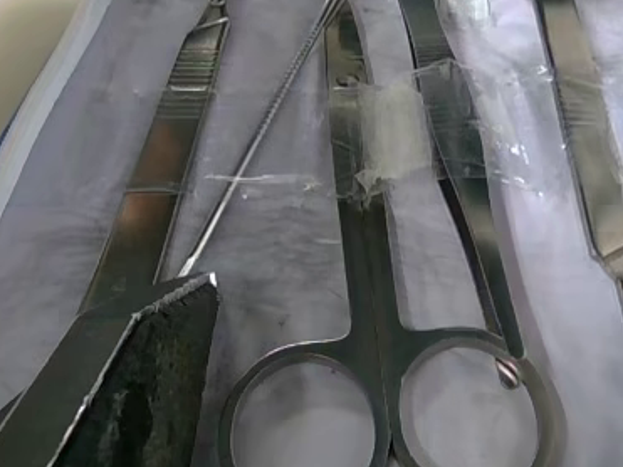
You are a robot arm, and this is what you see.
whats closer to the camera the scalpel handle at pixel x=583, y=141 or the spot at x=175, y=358 The spot at x=175, y=358
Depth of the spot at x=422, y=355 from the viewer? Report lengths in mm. ~95 mm
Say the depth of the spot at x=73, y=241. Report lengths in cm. ~11.4 cm
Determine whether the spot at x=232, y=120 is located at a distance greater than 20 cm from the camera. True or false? False
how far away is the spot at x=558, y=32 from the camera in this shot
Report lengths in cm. ~13.8 cm
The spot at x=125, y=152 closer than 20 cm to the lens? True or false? True
